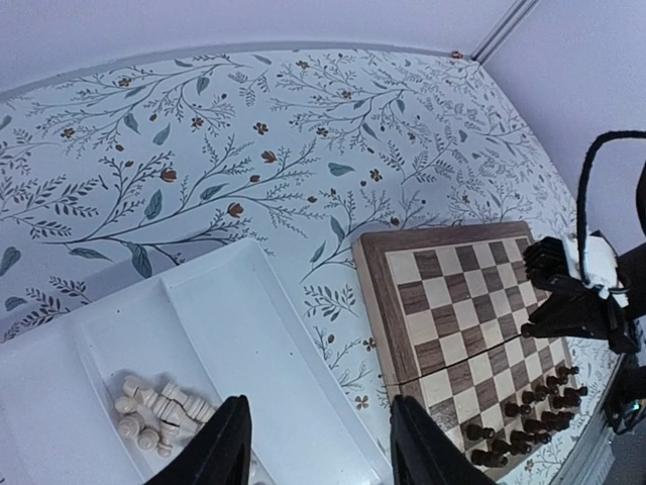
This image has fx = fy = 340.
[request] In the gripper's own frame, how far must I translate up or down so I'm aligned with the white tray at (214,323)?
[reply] Move the gripper 8.8 cm down.
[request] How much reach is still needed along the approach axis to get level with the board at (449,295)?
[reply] Roughly 21.2 cm ahead of the tips.
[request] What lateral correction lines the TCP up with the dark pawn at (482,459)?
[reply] Looks like 15.1 cm to the right.
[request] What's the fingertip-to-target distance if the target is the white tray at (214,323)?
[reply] The gap is 19.0 cm.
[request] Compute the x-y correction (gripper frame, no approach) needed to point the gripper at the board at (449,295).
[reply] You'd move 13.0 cm to the right and 10.8 cm down.
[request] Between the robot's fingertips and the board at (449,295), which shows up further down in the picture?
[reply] In the picture, the robot's fingertips appear further down.
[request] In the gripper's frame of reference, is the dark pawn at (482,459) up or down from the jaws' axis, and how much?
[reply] About 20.6 cm down.
